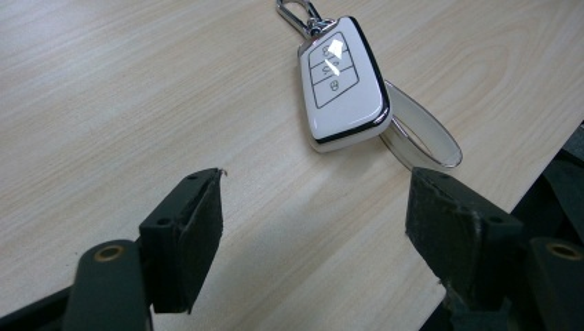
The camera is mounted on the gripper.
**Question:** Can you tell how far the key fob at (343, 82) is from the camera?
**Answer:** about 5.5 inches

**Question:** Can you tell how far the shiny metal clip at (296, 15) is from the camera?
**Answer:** about 7.5 inches

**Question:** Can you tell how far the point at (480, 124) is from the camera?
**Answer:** about 6.6 inches

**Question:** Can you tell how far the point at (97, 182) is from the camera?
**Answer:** about 5.2 inches

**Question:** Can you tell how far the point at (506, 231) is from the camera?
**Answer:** about 2.5 inches

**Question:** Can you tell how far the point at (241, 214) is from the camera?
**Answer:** about 5.3 inches

